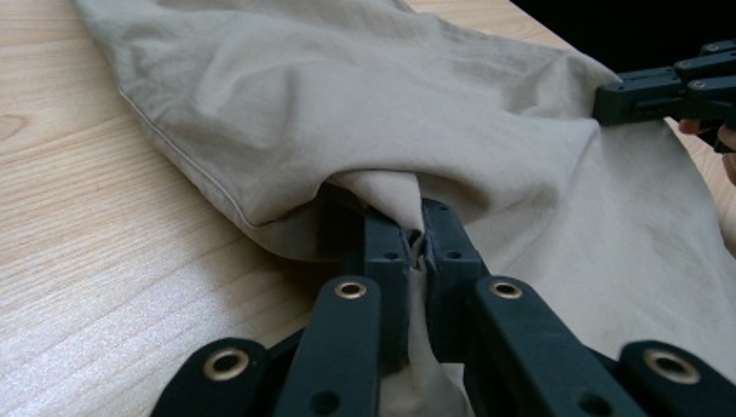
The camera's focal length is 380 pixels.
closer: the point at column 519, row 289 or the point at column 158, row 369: point at column 519, row 289
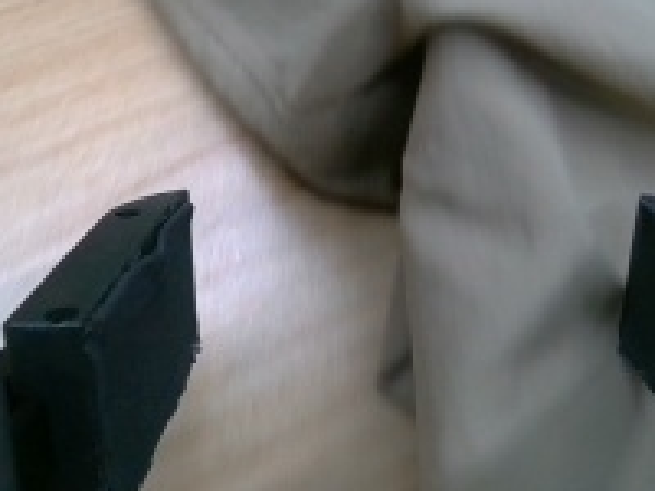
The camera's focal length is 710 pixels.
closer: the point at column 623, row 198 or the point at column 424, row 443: point at column 424, row 443
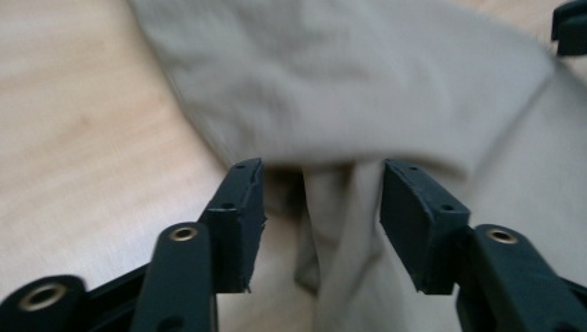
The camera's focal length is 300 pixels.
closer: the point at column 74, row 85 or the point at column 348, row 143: point at column 348, row 143
